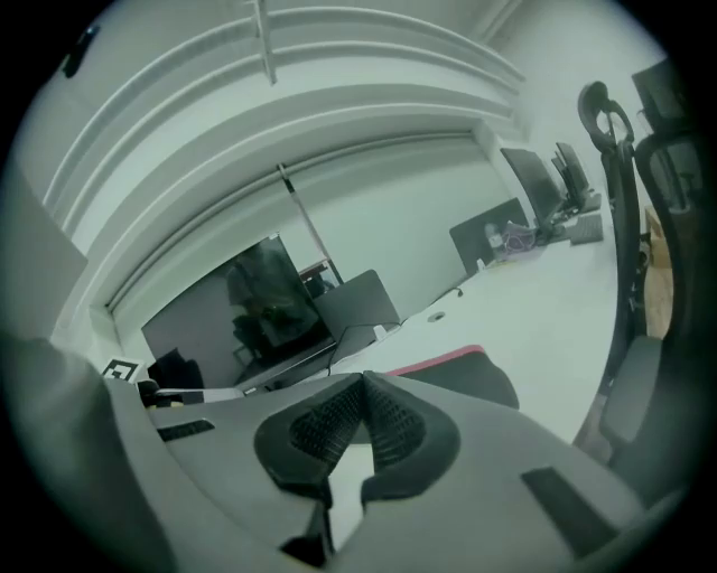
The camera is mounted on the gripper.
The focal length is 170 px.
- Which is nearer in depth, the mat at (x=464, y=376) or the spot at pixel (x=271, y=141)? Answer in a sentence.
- Out of the mat at (x=464, y=376) and the spot at pixel (x=271, y=141), closest to the camera is the mat at (x=464, y=376).
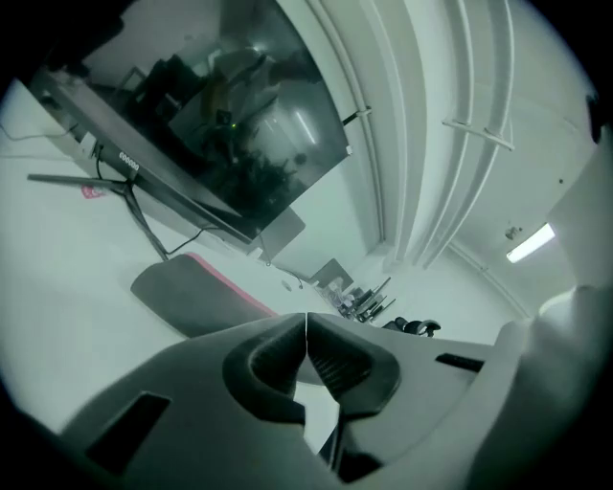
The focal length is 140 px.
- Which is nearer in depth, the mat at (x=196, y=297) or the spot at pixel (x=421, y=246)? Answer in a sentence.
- Out of the mat at (x=196, y=297) and the spot at pixel (x=421, y=246), closest to the camera is the mat at (x=196, y=297).
